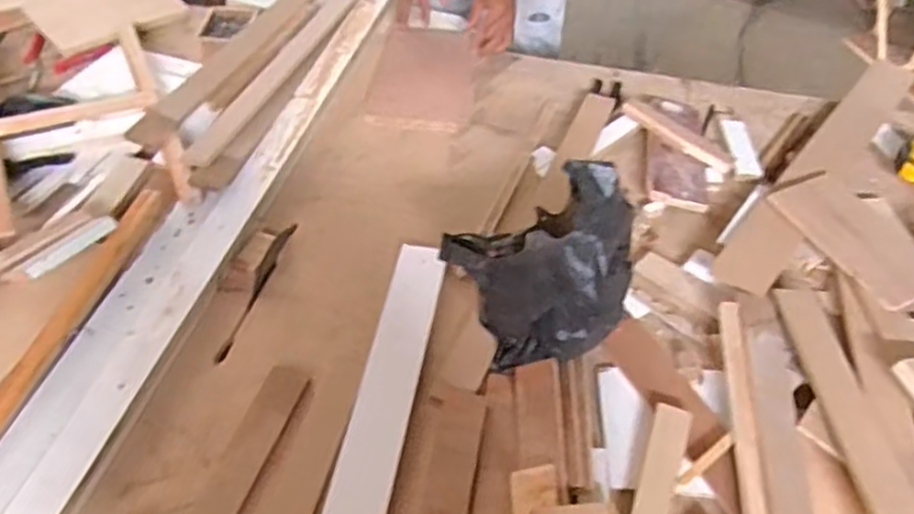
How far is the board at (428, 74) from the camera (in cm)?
124.3
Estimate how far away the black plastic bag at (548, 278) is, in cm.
81.7
